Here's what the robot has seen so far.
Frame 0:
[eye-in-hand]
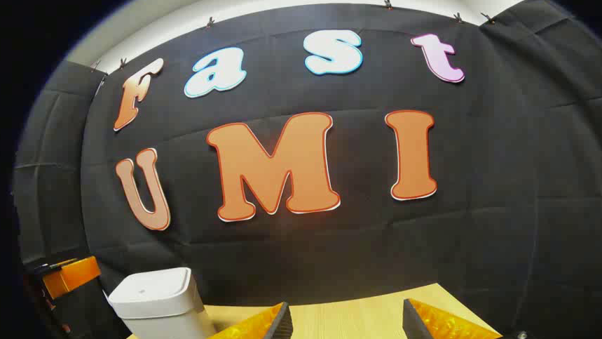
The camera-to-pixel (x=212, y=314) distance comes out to 53.8 centimetres.
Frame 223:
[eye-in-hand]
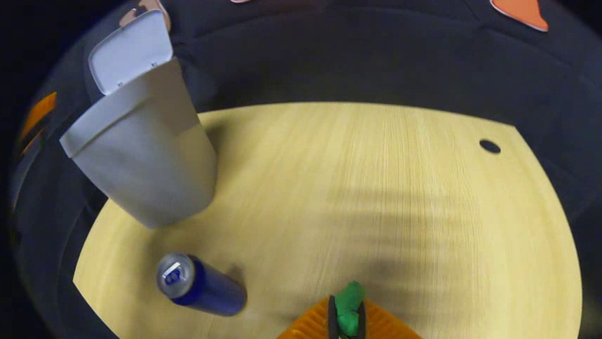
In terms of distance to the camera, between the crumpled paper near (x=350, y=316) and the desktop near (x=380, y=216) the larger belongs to the desktop.
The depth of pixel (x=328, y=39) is 44.0 centimetres.
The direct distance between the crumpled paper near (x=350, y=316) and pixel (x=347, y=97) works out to 59.1 centimetres.
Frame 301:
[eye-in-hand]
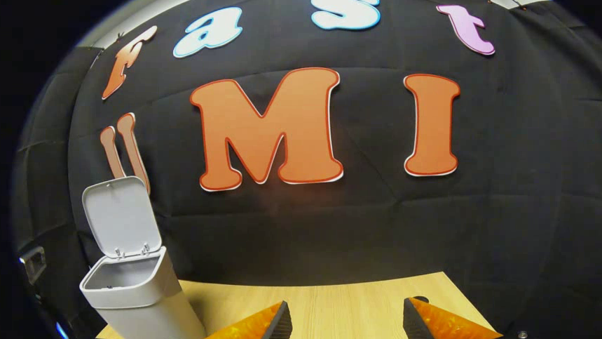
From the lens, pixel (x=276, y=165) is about 52.7 centimetres away.
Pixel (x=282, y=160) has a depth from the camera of 52.2 centimetres.
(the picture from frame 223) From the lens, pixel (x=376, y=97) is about 55.3 centimetres away.
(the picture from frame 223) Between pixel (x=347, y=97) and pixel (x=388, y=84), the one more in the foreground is pixel (x=388, y=84).
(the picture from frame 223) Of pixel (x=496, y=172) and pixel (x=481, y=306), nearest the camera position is pixel (x=481, y=306).
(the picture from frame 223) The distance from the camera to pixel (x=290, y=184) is 39.5 centimetres.
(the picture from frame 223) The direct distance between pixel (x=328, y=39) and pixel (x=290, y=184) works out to 38.6 centimetres.
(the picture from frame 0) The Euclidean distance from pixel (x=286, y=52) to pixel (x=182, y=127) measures 39.8 centimetres.
